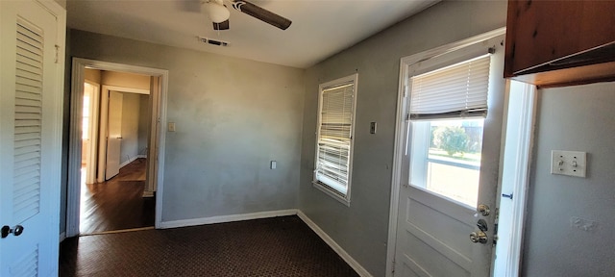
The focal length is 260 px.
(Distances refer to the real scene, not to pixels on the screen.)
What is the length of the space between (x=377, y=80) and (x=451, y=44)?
74 cm

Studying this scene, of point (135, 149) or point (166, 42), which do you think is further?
point (135, 149)

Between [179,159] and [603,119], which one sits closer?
[603,119]

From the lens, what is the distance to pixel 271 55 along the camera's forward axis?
126 inches

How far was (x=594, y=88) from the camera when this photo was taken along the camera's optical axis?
104 centimetres

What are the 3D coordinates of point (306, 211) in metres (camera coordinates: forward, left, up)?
(3.66, 0.02, -1.04)

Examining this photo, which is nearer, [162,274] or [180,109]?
[162,274]

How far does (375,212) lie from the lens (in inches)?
88.5

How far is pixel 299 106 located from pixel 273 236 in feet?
6.01

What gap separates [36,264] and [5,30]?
3.98 feet

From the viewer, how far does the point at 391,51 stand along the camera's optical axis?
212 cm

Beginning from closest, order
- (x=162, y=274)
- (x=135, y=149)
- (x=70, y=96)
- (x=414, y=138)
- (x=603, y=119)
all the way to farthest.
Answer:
1. (x=603, y=119)
2. (x=414, y=138)
3. (x=162, y=274)
4. (x=70, y=96)
5. (x=135, y=149)

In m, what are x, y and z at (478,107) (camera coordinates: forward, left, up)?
(1.39, -0.93, 0.17)

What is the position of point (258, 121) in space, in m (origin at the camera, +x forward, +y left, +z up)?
(3.60, 0.68, 0.24)

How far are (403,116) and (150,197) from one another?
14.3 ft

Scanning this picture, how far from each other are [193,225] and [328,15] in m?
2.95

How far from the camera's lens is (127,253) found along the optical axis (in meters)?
2.56

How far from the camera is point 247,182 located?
360 centimetres

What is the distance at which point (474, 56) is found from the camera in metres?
1.41

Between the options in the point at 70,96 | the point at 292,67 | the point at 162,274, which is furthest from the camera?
the point at 292,67

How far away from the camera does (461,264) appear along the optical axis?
1.47 m

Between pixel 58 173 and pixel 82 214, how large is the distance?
2492mm

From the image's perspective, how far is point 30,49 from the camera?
125cm
